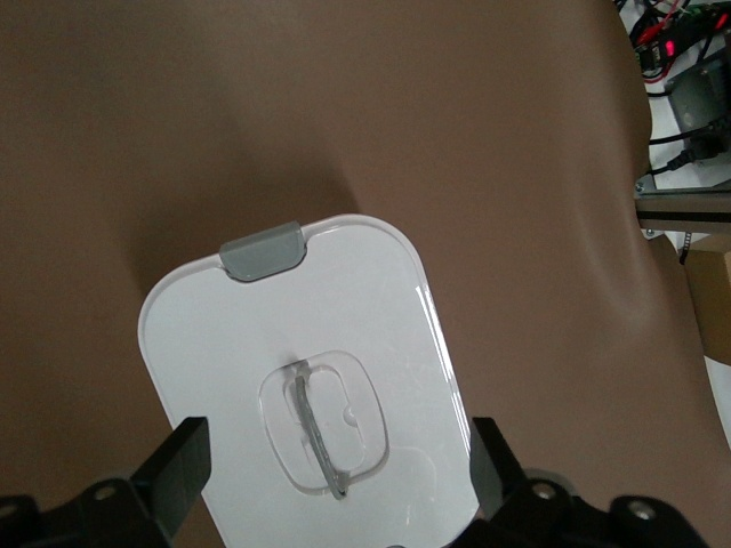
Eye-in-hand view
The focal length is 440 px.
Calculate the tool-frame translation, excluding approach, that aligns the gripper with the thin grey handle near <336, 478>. 0.8 inches to the left; 5.8 inches down
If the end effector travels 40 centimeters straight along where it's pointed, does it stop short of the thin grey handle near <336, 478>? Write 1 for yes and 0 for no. 0
